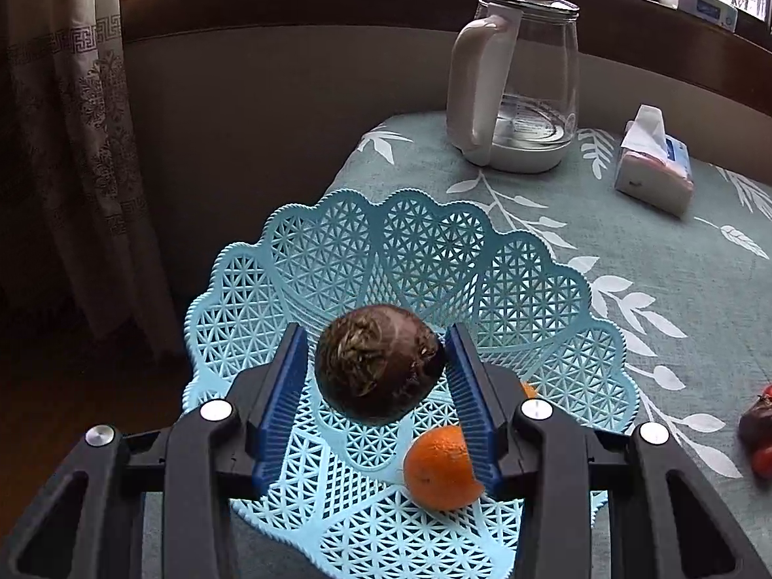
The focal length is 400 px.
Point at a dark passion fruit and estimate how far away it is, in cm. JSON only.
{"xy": [379, 358], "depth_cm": 10.8}
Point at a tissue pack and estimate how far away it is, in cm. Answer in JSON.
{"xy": [655, 175], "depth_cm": 35.5}
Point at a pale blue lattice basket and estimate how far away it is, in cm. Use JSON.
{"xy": [339, 503], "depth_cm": 14.4}
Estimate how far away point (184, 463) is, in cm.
5.9
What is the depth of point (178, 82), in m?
0.710
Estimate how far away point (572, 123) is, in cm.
40.0
